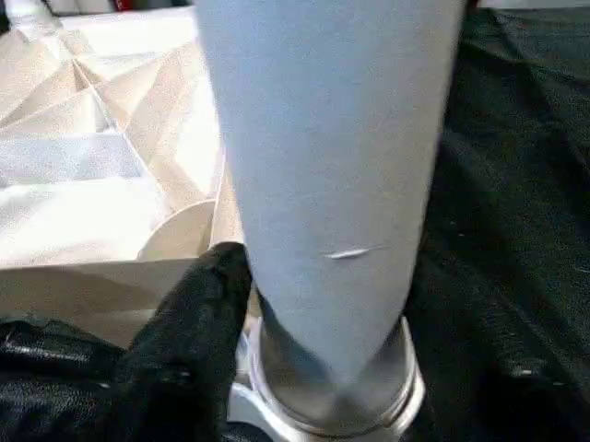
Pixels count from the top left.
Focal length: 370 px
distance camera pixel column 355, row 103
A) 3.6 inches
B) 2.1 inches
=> B
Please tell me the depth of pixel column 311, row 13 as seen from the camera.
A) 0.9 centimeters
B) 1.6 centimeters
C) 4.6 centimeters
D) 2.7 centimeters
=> C
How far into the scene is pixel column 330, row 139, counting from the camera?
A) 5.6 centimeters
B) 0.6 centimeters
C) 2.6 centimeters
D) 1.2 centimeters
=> A
